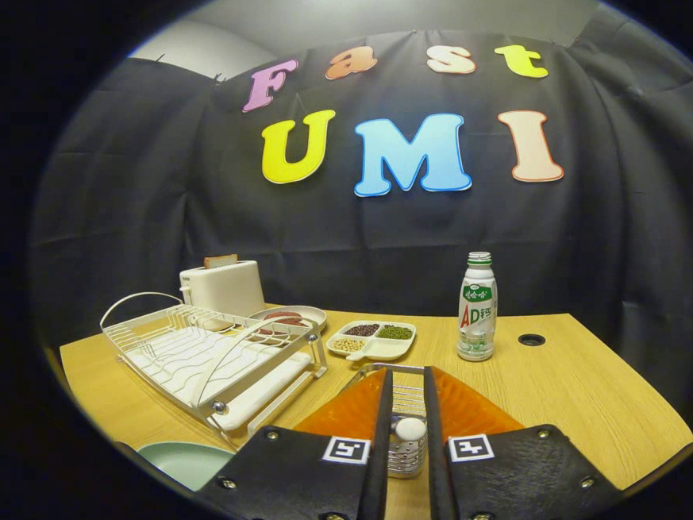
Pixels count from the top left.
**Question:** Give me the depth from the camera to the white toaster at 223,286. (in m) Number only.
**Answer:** 0.558

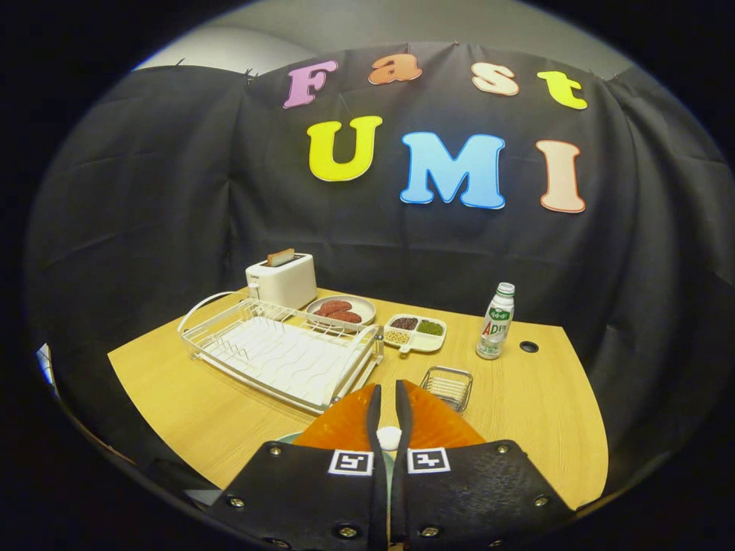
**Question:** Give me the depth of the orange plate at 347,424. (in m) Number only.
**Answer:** 0.090

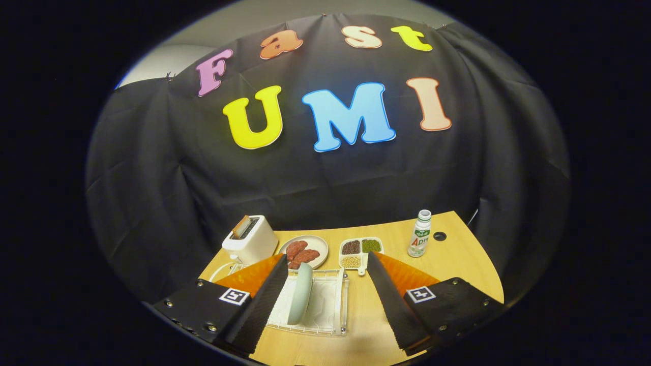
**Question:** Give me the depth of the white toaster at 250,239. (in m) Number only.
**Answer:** 0.475

